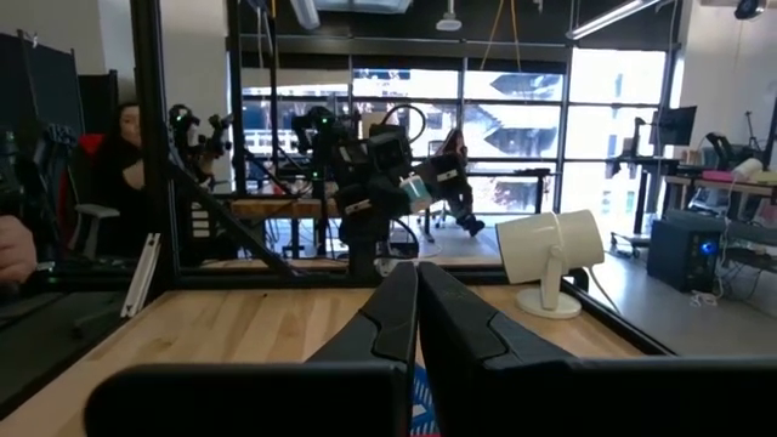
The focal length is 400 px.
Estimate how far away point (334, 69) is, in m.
4.190
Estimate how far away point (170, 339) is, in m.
0.540
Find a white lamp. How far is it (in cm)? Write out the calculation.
Position in the image: (549, 242)
Edge pixels: (543, 214), (567, 318)
Size in pixels = √((567 − 543)² + (318 − 214)²) = 107 px
Real size ≈ 16.8 cm
Distance = focal length × real size ÷ size in pixels = 400 × 16.8 ÷ 107 = 62.8 cm
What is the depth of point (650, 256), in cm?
328.8
